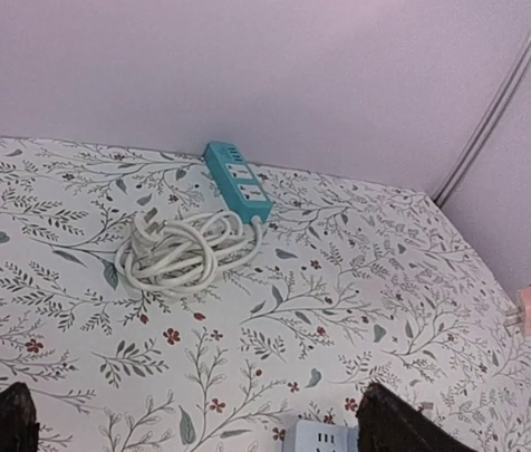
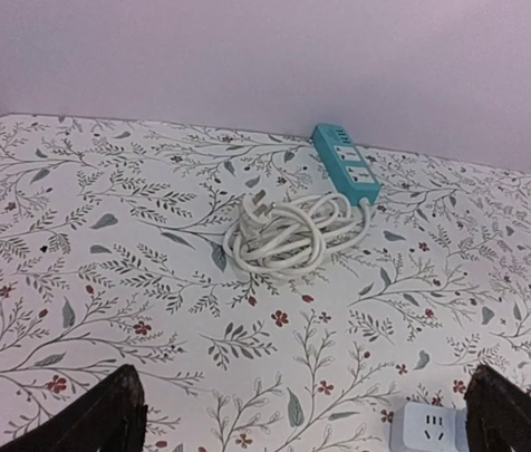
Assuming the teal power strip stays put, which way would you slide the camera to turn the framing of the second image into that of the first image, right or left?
right
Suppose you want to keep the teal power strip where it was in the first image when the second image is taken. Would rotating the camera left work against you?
yes
